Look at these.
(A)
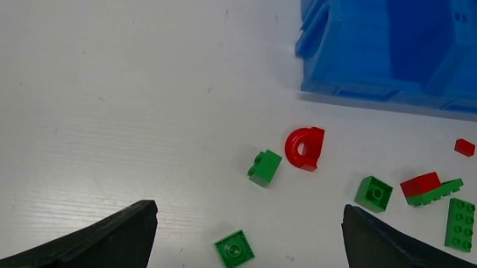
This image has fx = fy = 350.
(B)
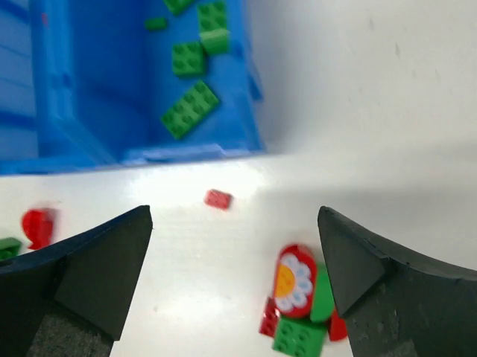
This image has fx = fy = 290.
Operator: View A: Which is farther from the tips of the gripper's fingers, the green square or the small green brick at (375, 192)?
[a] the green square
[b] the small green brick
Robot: b
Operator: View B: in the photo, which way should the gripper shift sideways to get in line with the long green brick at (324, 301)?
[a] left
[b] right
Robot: b
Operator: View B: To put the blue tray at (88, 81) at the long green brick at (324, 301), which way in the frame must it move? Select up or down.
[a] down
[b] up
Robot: a
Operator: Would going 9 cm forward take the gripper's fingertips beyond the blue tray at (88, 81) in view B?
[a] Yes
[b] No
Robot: b
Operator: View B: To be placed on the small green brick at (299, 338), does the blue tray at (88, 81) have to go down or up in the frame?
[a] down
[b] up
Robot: a
